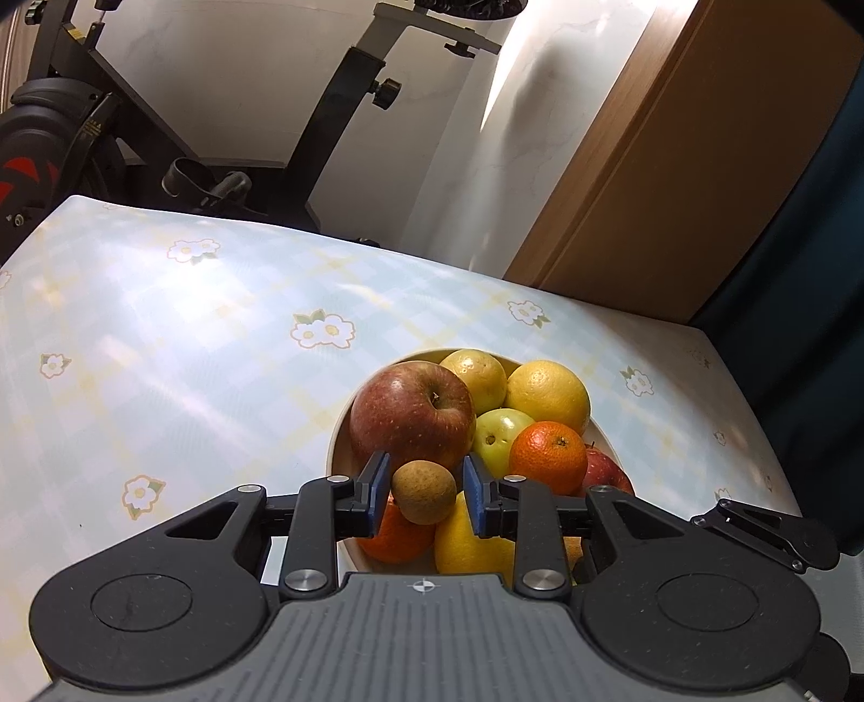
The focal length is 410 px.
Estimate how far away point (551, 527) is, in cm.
7.7
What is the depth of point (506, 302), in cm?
37.8
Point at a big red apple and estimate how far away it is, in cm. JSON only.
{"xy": [413, 413], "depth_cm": 17.9}
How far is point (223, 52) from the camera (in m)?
0.581
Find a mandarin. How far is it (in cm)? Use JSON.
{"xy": [548, 457], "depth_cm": 16.8}
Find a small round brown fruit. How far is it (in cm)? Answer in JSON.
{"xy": [424, 495], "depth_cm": 15.6}
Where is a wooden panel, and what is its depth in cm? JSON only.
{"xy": [675, 189], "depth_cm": 35.6}
